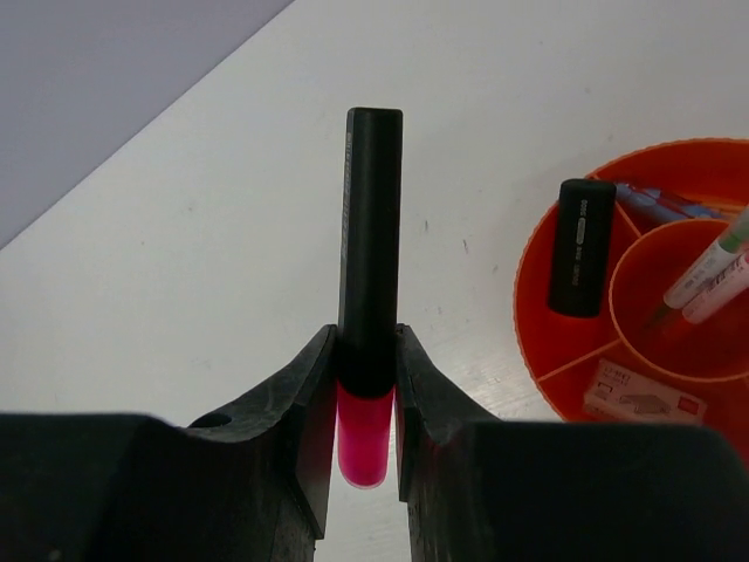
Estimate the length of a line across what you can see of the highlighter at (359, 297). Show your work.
True size ~ 1.5 cm
Edges: (340, 297), (396, 298)
Size in pixels = sqrt((396 - 340)**2 + (298 - 297)**2) = 56 px
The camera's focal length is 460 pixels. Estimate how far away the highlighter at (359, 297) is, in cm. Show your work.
Distance from the camera = focal length * true size / size in pixels = 460 * 1.5 / 56 = 12.3 cm
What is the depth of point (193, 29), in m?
0.47
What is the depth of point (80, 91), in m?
0.49
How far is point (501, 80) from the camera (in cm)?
35.3
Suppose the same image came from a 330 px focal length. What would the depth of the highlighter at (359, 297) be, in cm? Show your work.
Distance from the camera = focal length * true size / size in pixels = 330 * 1.5 / 56 = 8.8 cm
